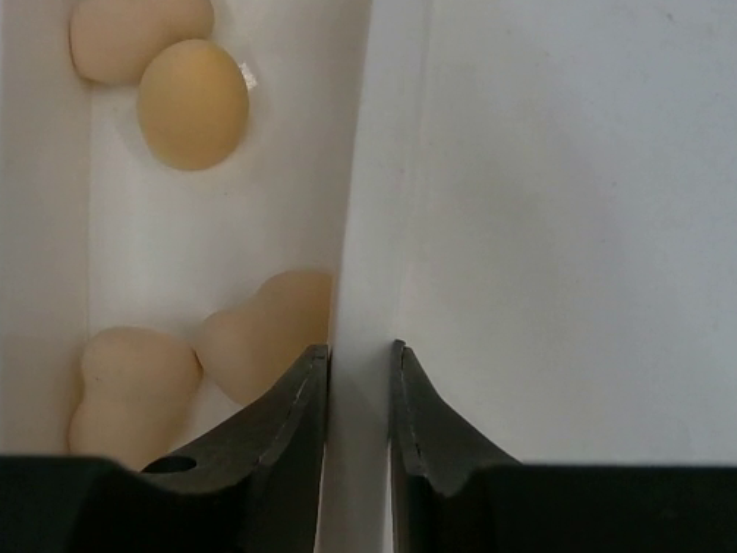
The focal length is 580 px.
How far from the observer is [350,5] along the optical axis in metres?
0.237

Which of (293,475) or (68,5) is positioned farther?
(68,5)

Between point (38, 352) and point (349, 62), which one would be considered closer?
point (38, 352)

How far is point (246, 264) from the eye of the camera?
22.9 cm

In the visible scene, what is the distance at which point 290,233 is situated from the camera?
230 millimetres

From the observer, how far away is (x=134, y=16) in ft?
0.702

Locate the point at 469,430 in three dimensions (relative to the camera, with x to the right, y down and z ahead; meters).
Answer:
(0.016, 0.024, 0.088)

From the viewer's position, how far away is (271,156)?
0.232 meters

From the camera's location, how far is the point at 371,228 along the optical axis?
15.3cm

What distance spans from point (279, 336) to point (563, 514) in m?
0.178

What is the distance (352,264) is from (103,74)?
135mm

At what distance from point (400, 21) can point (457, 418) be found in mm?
114

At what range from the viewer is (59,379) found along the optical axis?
204mm

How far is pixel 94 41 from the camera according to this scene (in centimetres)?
20.9

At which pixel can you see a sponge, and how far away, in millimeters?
(273, 338), 204 millimeters

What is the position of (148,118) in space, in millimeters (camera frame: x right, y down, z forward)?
(-82, -59, 218)

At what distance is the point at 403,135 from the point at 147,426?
0.453 ft
